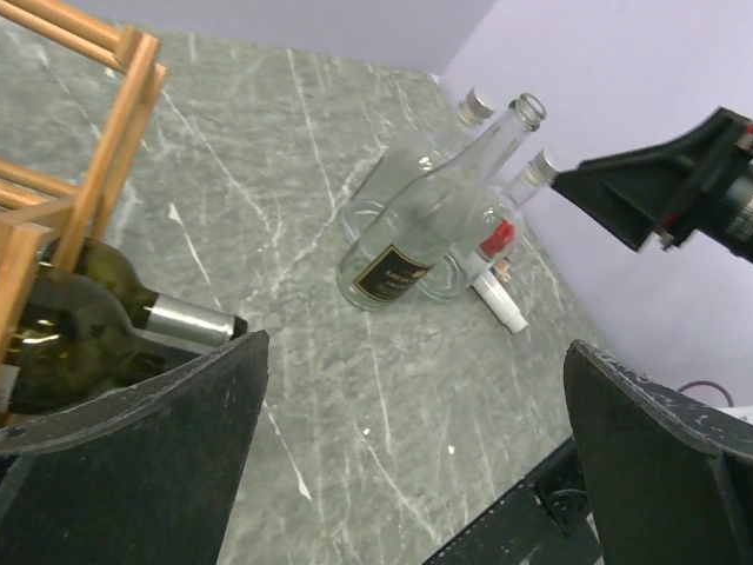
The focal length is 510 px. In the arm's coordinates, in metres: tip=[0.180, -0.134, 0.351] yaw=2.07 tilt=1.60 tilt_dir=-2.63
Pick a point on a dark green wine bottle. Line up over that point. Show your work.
Dark green wine bottle: pixel (74, 347)
Going straight down, the gripper lands at: (159, 563)
Gap right in the picture ≈ -0.094 m
Gap up in the picture ≈ 0.053 m
Picture right, in the arm's axes = (cos(yaw), sin(yaw)) = (cos(2.07), sin(2.07)) = (-0.479, 0.878)
Picture up, in the arm's axes = (-sin(yaw), cos(yaw)) = (-0.878, -0.479)
Move = gap right · picture right + gap up · picture up = -0.094 · (-0.479, 0.878) + 0.053 · (-0.878, -0.479) = (-0.002, -0.108) m
Target = tip + move = (0.180, -0.134) + (-0.002, -0.108) = (0.178, -0.242) m
Length of the move = √((-0.002)² + (-0.108)²) = 0.108 m
Lined up to begin with (within 0.02 m)? 0.108 ≥ 0.02, so no
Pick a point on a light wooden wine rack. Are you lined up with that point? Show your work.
Light wooden wine rack: pixel (57, 211)
Going straight down, the gripper lands at: (159, 563)
Gap right in the picture ≈ -0.129 m
Gap up in the picture ≈ 0.108 m
Picture right, in the arm's axes = (cos(yaw), sin(yaw)) = (cos(2.07), sin(2.07)) = (-0.479, 0.878)
Picture up, in the arm's axes = (-sin(yaw), cos(yaw)) = (-0.878, -0.479)
Move = gap right · picture right + gap up · picture up = -0.129 · (-0.479, 0.878) + 0.108 · (-0.878, -0.479) = (-0.033, -0.165) m
Target = tip + move = (0.180, -0.134) + (-0.033, -0.165) = (0.147, -0.299) m
Length of the move = √((-0.033)² + (-0.165)²) = 0.168 m
Lined up (within 0.02 m)? 0.168 ≥ 0.02, so no
